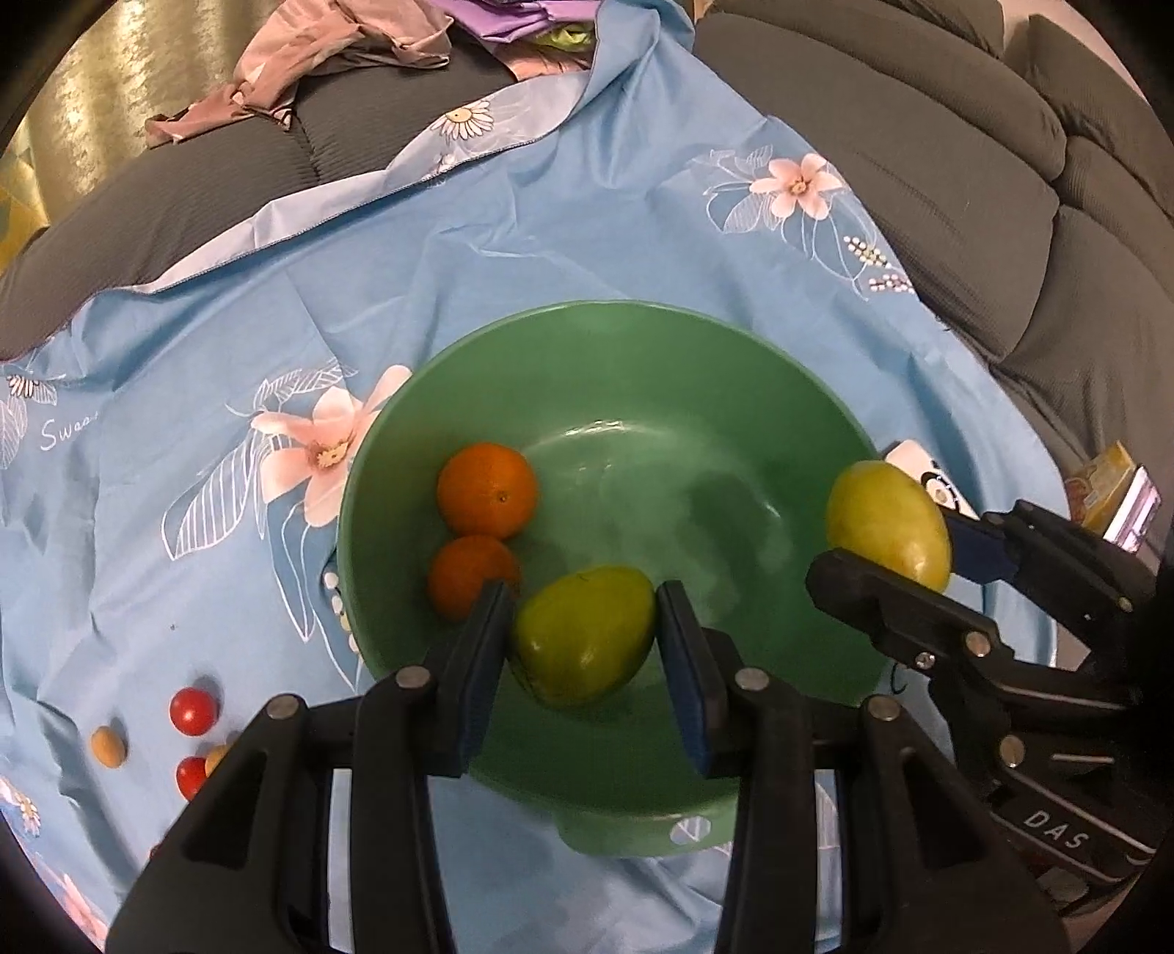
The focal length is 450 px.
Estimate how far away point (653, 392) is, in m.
0.228
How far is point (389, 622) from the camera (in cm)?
13.7
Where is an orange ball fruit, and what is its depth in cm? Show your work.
Location: (486, 488)
Endpoints: (436, 485), (538, 495)
Apparent size = √((538 − 436)² + (495 − 485)²) = 102 px
Actual size ≈ 4.6 cm
Distance from the camera = focal length × actual size ÷ apparent size = 450 × 4.6 ÷ 102 = 20.3 cm
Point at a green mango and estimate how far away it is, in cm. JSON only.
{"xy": [585, 630], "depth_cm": 9.9}
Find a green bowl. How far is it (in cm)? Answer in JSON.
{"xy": [682, 448], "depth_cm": 23.6}
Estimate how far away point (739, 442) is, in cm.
22.2
